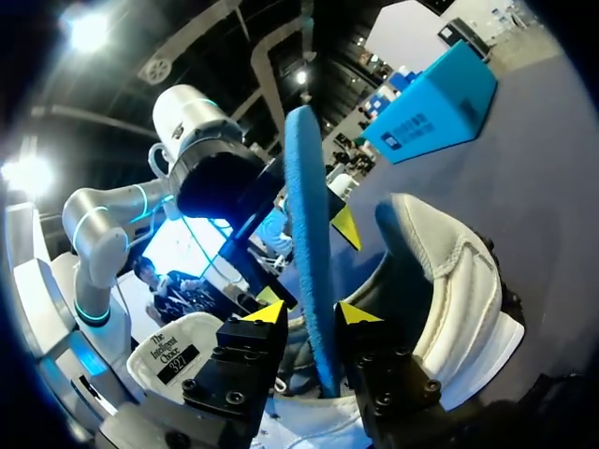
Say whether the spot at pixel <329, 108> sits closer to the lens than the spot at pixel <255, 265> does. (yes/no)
No.
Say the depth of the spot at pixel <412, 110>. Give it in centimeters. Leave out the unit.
30.8
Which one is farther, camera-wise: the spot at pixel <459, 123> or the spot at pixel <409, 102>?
spot at pixel <409, 102>
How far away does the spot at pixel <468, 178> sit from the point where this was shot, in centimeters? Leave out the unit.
20.8
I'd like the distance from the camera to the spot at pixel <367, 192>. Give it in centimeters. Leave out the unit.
62.1
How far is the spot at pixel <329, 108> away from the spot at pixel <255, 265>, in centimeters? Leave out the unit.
786.8
